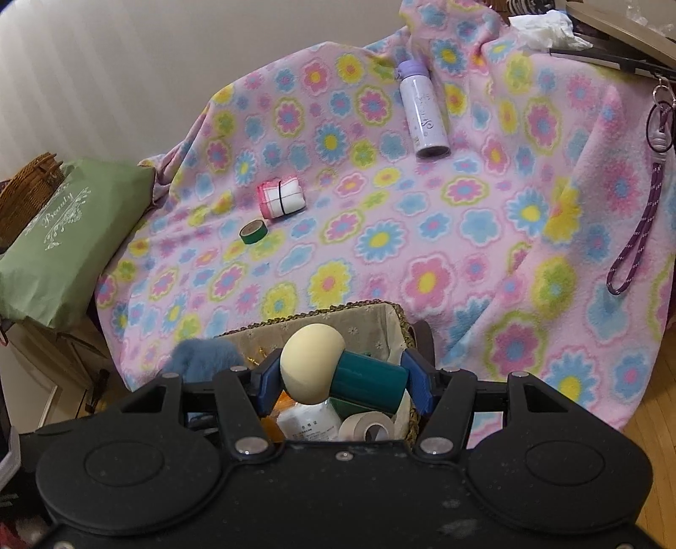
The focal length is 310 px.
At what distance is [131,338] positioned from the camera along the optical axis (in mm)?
450

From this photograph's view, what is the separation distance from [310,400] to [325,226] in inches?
14.63

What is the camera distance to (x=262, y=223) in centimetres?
52.0

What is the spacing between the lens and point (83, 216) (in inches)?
19.00

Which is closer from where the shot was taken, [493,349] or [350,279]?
[493,349]

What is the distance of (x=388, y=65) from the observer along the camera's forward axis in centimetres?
50.0

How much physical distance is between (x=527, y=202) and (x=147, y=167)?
2.646 feet

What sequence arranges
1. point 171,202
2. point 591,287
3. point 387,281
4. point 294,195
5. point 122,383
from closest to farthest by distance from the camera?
point 591,287, point 387,281, point 294,195, point 171,202, point 122,383

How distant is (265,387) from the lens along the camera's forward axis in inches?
3.95

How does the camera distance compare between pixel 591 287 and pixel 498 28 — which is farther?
pixel 498 28

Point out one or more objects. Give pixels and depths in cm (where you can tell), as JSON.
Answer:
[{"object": "mushroom toy", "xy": [334, 372], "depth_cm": 11.7}, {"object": "green pillow", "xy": [72, 228]}]

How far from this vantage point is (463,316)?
284mm

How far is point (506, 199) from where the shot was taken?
34.8 cm

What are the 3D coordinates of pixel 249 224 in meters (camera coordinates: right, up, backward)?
(-0.172, 0.099, -0.536)

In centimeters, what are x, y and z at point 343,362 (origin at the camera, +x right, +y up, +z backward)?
(-0.1, -3.2, -11.8)

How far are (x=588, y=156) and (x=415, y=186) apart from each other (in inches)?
11.48

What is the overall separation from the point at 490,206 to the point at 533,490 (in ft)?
1.186

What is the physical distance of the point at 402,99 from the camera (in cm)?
51.7
